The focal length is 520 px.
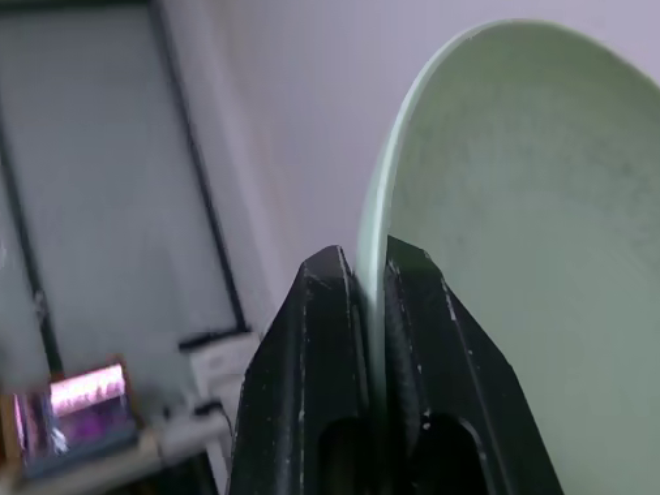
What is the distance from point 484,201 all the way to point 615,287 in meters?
0.064

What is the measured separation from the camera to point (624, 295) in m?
0.167

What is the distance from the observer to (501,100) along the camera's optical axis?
0.137 metres

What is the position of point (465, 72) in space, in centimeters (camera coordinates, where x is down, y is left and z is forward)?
(-4.2, -3.3, 12.4)

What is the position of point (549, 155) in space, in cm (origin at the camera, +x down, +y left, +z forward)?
(-2.7, -6.4, 15.3)

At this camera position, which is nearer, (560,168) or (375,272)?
(375,272)

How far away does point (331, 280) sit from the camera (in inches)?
2.98

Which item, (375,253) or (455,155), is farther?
(455,155)

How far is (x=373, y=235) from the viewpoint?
0.081 m

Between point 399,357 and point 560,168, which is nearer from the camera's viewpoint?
point 399,357

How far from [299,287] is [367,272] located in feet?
0.036

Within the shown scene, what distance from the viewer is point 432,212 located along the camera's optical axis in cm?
12.0

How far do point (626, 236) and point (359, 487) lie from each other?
14.8 centimetres

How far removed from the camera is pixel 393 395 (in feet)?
0.223

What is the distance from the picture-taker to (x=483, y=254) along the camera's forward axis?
0.133 meters

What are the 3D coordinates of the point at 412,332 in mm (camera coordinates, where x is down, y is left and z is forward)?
(11, -11, 69)

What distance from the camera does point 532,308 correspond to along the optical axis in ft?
0.471

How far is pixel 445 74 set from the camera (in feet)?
0.387

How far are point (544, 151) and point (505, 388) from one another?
4.13 inches

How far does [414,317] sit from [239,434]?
1.07 inches
